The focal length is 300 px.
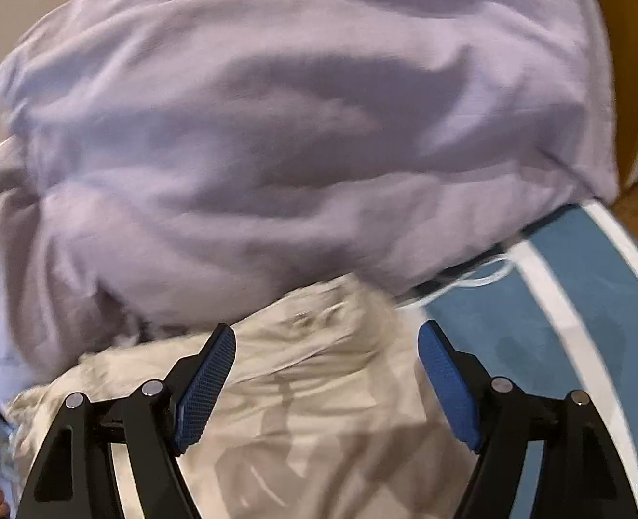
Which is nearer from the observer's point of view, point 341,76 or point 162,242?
point 341,76

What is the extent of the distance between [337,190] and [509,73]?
0.156 m

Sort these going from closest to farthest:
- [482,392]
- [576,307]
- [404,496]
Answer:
[482,392] < [404,496] < [576,307]

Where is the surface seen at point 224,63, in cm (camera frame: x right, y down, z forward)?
(-5.5, -11.1, 13.7)

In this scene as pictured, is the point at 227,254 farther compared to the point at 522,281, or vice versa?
the point at 522,281

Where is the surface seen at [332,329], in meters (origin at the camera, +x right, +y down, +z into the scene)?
(0.009, 0.047, 0.193)

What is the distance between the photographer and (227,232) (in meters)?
0.190

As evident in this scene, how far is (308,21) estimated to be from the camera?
13.9 cm

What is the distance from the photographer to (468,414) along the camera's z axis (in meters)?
0.063

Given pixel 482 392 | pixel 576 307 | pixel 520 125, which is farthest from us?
pixel 576 307

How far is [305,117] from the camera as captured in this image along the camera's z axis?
15.7 cm

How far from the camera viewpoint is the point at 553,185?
214 millimetres

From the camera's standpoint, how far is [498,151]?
18.9 centimetres

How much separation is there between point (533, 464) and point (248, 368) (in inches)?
9.52

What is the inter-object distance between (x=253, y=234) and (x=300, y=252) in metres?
0.035

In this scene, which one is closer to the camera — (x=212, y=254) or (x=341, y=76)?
(x=341, y=76)

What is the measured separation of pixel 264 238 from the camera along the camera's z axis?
0.195 metres

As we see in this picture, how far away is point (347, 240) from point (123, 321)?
28.3 cm

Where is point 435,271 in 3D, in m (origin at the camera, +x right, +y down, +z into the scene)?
(0.099, 0.010, 0.241)

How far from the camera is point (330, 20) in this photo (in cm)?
14.2

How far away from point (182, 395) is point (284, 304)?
13.6 centimetres

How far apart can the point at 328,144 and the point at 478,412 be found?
16.0 centimetres

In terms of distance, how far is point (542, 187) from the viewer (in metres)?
0.214
